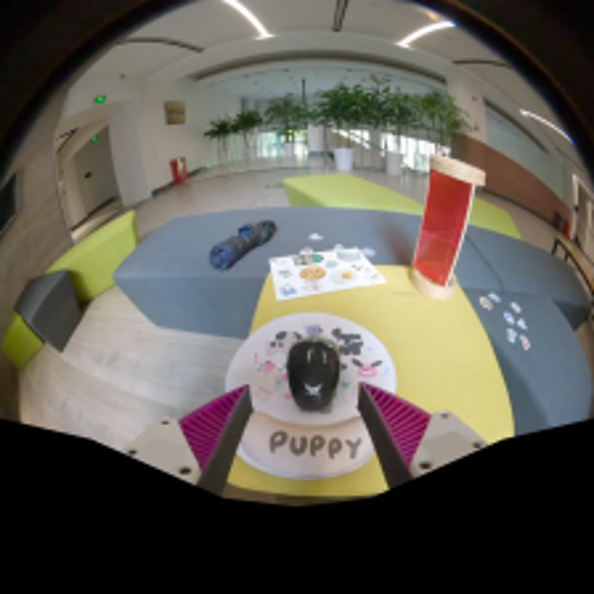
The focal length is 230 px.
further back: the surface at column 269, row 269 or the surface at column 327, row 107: the surface at column 327, row 107
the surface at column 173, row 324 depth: 868mm
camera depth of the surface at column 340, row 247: 619mm
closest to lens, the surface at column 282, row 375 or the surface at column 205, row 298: the surface at column 282, row 375
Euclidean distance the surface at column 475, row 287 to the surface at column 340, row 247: 397mm
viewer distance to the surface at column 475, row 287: 477mm
